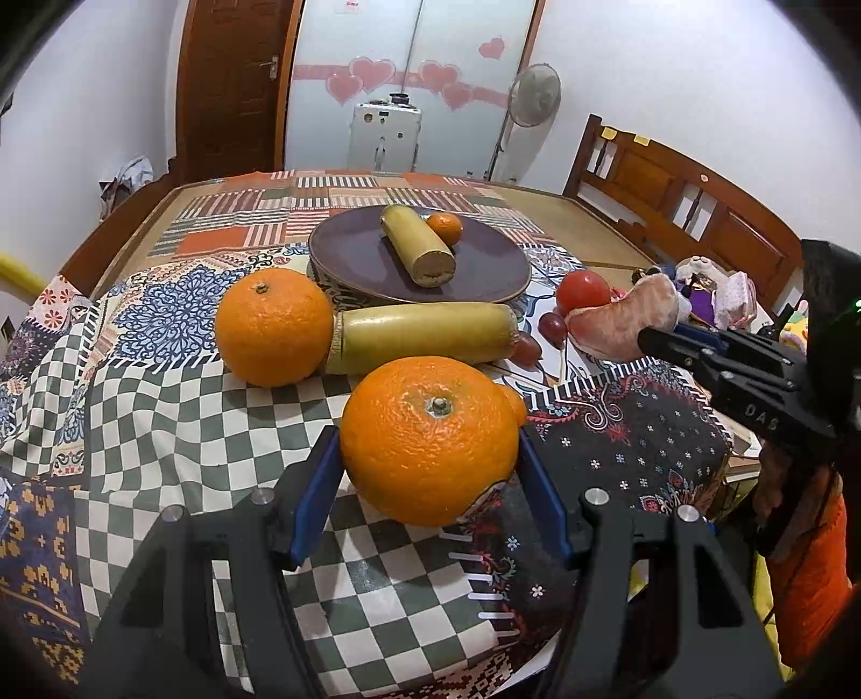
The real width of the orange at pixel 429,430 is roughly 6 centimeters.
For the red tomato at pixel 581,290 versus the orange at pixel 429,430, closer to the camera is the orange.
